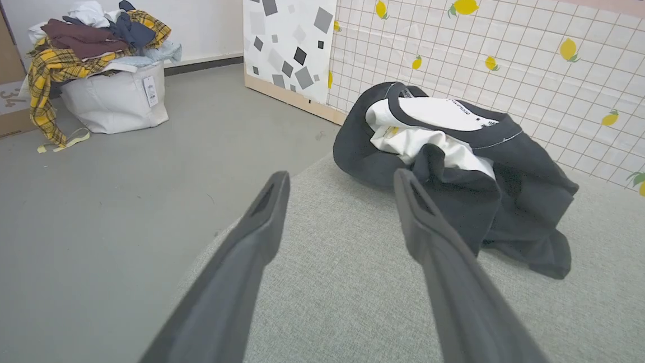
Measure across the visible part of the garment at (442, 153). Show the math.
Actual span ≈ 25.7 cm
Endpoints: (357, 100), (556, 225)
Apparent span = √((556 - 357)² + (225 - 100)²) = 235 px
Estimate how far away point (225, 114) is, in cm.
132.0
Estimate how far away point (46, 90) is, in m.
0.89
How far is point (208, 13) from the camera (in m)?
1.65
